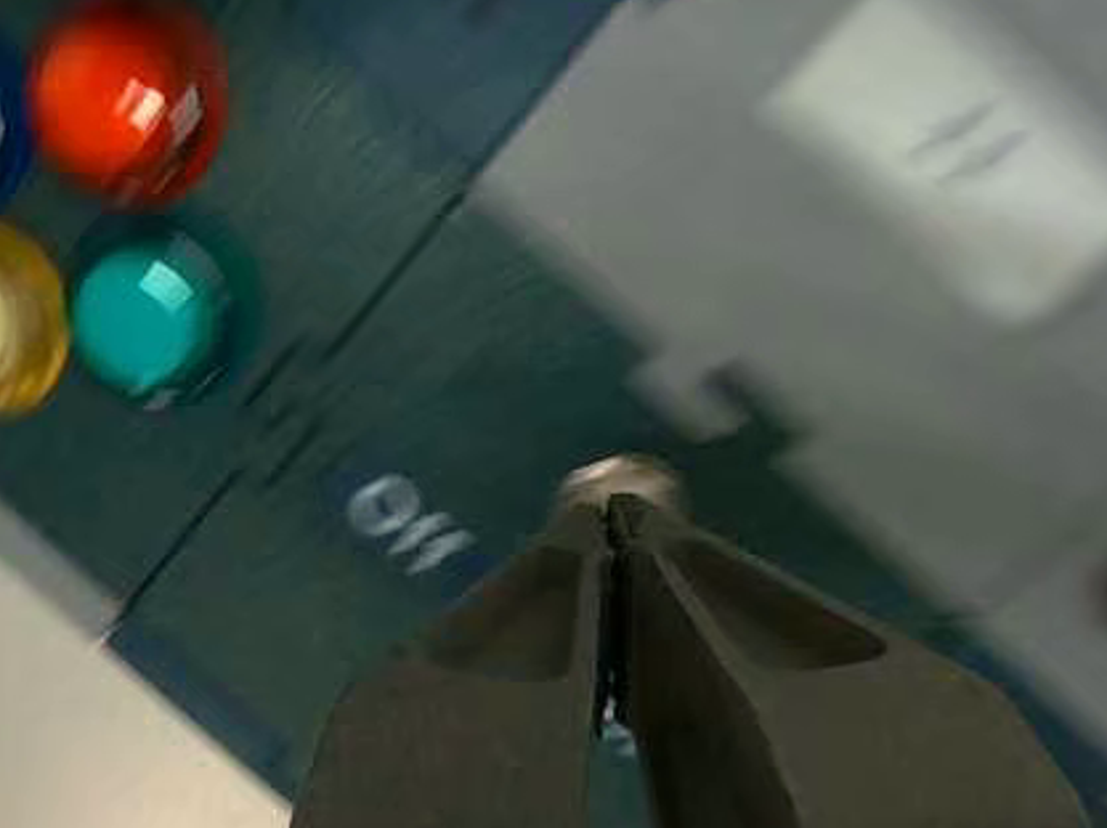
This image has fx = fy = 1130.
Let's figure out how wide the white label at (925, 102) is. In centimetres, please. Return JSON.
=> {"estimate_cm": 2.7}
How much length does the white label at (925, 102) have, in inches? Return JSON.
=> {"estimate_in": 1.9}
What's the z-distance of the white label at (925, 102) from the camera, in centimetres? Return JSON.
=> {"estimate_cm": 15.0}
